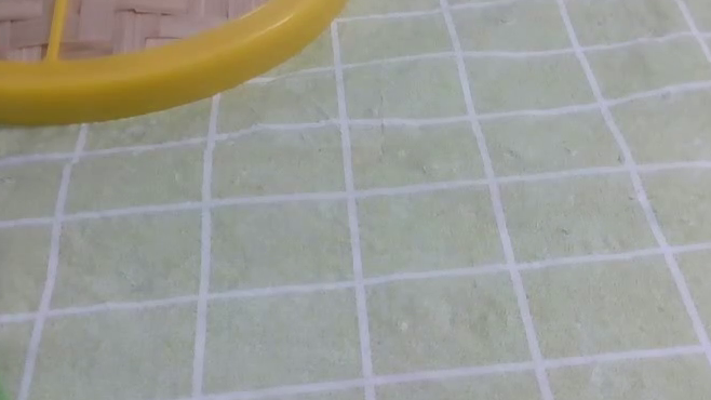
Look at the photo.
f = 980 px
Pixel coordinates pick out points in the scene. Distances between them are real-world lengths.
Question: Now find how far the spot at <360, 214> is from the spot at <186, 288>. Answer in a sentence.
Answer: The segment joining the spot at <186, 288> and the spot at <360, 214> has a length of 6.3 cm.

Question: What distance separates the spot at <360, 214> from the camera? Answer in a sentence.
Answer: In this image, the depth of the spot at <360, 214> is roughly 32.9 cm.

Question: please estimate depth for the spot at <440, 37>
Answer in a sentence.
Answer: The spot at <440, 37> lies at roughly 41.2 cm from the camera.

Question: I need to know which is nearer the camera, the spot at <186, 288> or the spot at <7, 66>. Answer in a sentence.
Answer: In this photo, of the spot at <186, 288> and the spot at <7, 66>, the one closer to the camera is the spot at <186, 288>.

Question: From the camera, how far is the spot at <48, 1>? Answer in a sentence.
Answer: The distance between the lens and the spot at <48, 1> is 40.3 cm.

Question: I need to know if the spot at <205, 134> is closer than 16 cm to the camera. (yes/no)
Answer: No.

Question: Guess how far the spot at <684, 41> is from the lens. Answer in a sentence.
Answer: The image puts the spot at <684, 41> at a depth of 39.7 cm.

